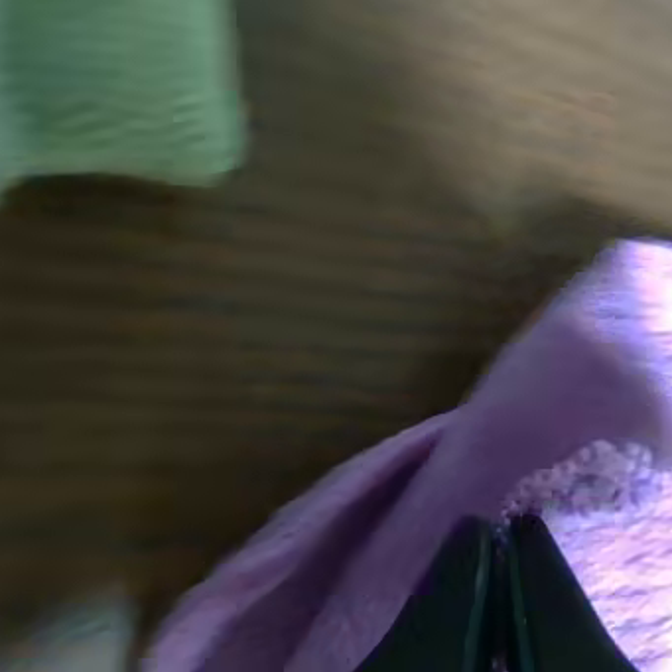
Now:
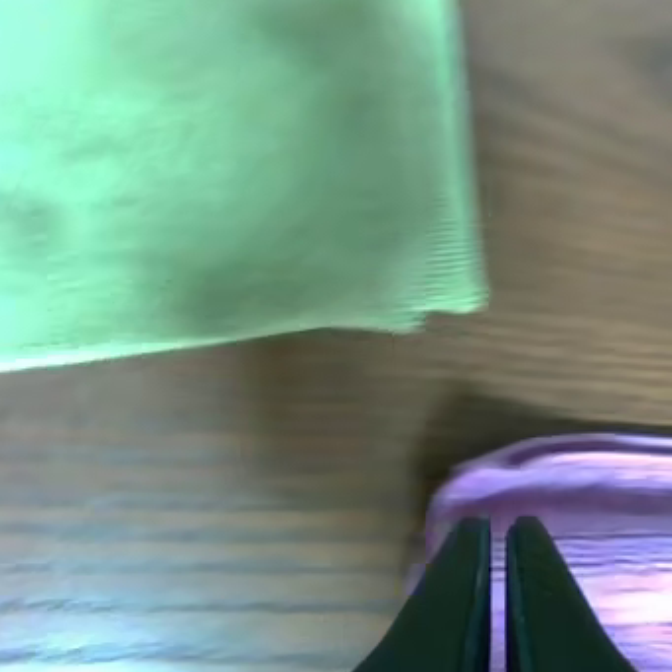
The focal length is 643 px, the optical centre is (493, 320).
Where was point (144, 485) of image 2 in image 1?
out of view
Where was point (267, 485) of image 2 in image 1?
out of view
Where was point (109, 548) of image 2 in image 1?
out of view
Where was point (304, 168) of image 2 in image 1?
out of view
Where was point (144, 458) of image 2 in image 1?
out of view
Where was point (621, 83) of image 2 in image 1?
out of view
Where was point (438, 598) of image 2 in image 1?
on the gripper
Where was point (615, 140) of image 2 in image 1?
out of view
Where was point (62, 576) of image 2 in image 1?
out of view
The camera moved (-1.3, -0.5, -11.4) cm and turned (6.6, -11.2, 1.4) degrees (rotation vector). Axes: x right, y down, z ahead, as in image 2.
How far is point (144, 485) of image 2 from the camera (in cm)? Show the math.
Match in image 1: out of view, so can't triangulate
Estimated depth ≈ 18.5 cm
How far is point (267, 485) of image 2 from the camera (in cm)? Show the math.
Match in image 1: out of view, so can't triangulate
Estimated depth ≈ 19.8 cm
